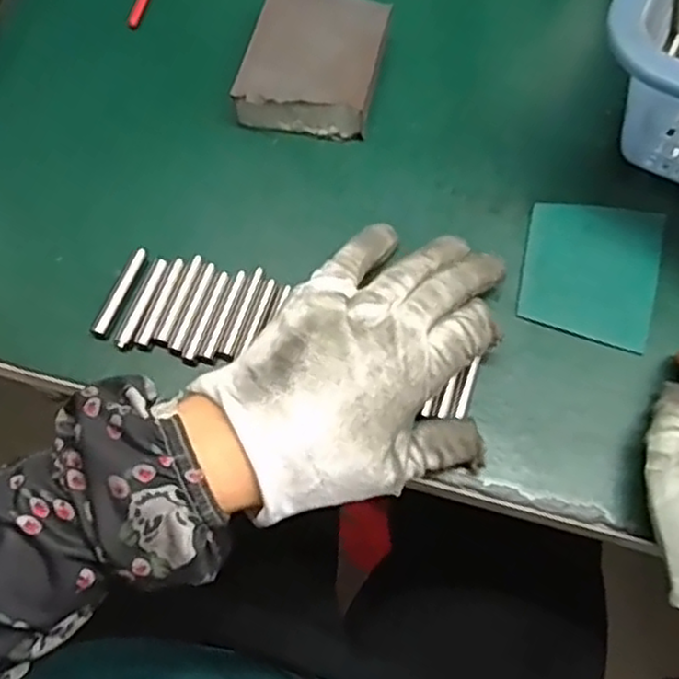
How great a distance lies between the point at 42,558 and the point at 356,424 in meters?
0.127

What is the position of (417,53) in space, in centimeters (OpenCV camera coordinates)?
(6.5, -23.8, 58.9)

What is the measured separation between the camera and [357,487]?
0.954 feet

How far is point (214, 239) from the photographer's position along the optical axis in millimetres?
363

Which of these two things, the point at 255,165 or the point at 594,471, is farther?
the point at 255,165

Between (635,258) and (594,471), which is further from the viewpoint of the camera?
(635,258)

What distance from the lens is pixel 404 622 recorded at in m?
0.440

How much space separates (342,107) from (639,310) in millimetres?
184

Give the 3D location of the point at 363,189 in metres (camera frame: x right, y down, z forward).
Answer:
(0.013, -0.079, 0.376)

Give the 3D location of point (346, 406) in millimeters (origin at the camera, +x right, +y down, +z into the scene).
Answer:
(3, 27, 285)

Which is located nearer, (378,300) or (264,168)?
(378,300)

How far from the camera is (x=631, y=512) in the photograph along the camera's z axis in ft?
1.022

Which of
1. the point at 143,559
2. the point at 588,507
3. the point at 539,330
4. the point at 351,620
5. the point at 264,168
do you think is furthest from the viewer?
the point at 351,620

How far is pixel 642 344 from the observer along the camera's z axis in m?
0.340

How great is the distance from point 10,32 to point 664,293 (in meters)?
0.402

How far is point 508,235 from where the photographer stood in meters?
0.366

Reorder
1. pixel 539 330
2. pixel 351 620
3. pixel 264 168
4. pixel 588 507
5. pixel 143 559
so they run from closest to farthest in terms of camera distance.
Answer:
pixel 143 559, pixel 588 507, pixel 539 330, pixel 264 168, pixel 351 620

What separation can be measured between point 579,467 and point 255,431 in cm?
15.0

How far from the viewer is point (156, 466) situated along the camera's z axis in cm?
26.7

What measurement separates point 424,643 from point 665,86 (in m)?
0.331

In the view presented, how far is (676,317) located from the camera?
348mm

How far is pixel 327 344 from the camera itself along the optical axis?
0.983 feet
